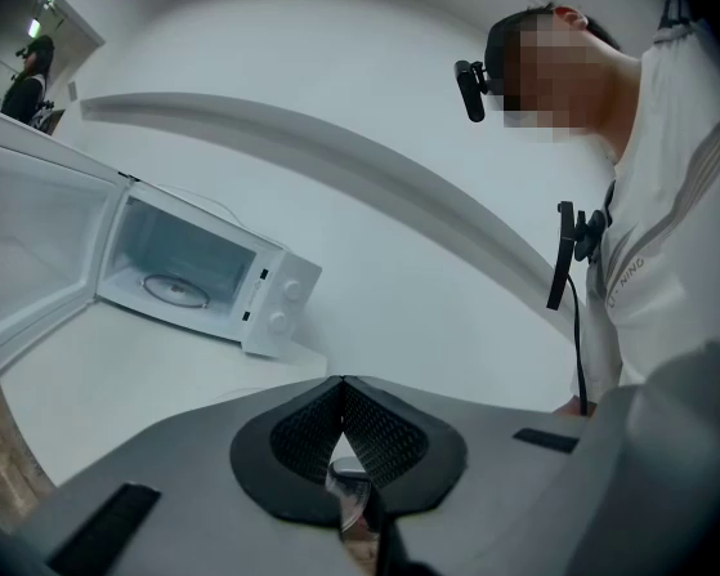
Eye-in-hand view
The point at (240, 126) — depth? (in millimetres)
~627mm

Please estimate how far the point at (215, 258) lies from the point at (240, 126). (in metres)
~0.664m

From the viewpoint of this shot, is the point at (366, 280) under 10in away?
no

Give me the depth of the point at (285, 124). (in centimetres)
~59.8cm

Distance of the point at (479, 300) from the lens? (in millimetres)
~798mm

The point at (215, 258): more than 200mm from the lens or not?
yes

